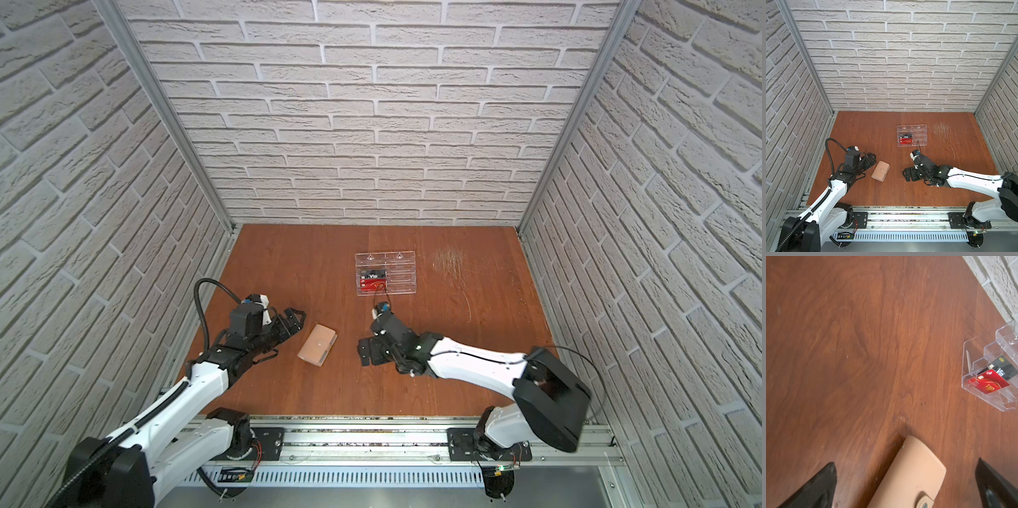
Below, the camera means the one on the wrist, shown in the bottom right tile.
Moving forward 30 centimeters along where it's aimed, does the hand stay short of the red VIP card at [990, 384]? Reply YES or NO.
NO.
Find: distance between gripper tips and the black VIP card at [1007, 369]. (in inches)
Roughly 11.7 inches.
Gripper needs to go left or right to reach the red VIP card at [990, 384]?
Right.
